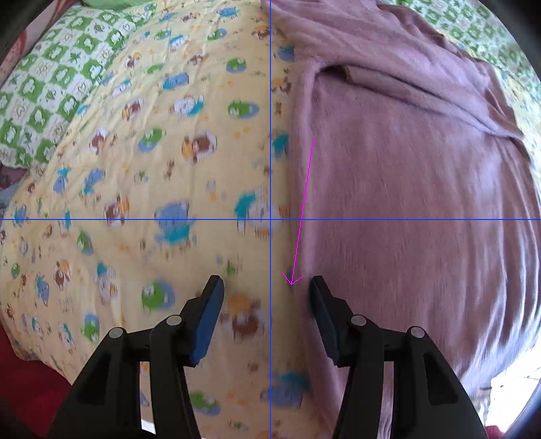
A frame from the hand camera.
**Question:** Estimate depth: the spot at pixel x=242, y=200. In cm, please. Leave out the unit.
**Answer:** 13.7

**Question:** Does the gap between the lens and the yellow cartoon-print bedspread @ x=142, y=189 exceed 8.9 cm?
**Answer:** yes

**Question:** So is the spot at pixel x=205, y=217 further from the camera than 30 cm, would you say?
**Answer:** no

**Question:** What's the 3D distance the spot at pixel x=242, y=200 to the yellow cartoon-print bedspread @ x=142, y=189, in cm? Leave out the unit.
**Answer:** 8.3

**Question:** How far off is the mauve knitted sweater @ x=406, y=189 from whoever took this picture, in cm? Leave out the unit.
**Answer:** 13.4

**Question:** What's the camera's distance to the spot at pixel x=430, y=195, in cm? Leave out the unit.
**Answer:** 13.1

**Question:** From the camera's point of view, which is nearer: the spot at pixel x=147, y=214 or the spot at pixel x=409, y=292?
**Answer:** spot at pixel x=409, y=292

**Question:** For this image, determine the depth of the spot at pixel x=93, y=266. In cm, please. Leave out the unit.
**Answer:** 12.6

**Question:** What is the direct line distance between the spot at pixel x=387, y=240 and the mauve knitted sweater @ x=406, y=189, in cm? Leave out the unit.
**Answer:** 4.8

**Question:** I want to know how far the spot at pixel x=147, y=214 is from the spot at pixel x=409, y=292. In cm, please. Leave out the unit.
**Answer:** 19.5

